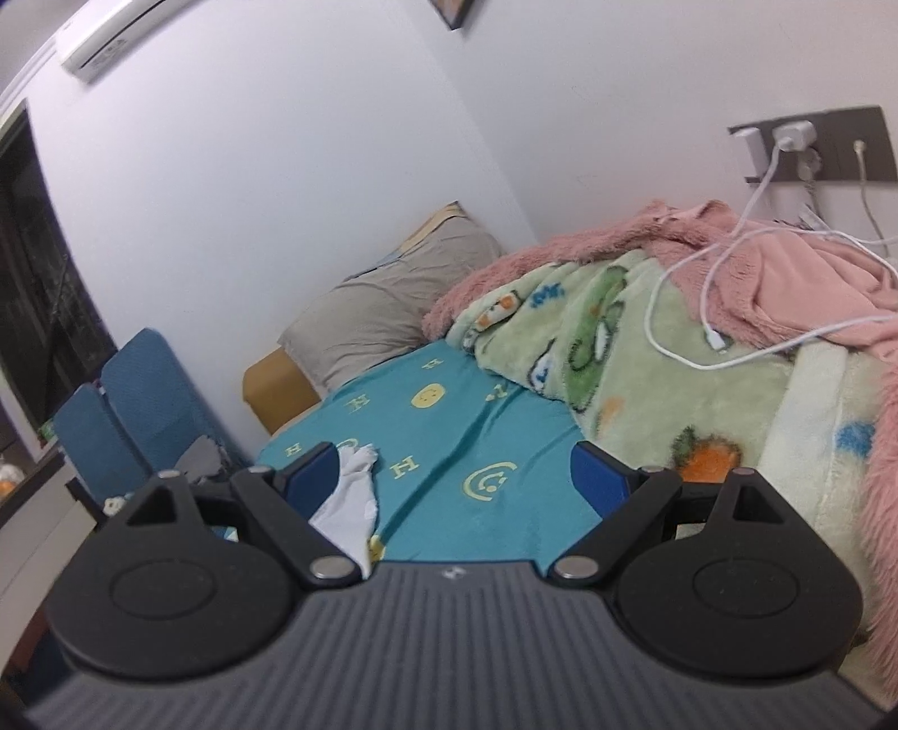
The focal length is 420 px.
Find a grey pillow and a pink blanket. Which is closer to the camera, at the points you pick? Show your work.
Grey pillow: pixel (388, 314), depth ≈ 112.2 cm
Pink blanket: pixel (786, 269), depth ≈ 25.7 cm
Compare the depths: 25.7 < 112.2
Closer to the camera: pink blanket
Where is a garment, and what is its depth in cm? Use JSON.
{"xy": [351, 494], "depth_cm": 58.1}
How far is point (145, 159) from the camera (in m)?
1.06
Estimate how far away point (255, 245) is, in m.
1.22
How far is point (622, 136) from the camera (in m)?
0.66
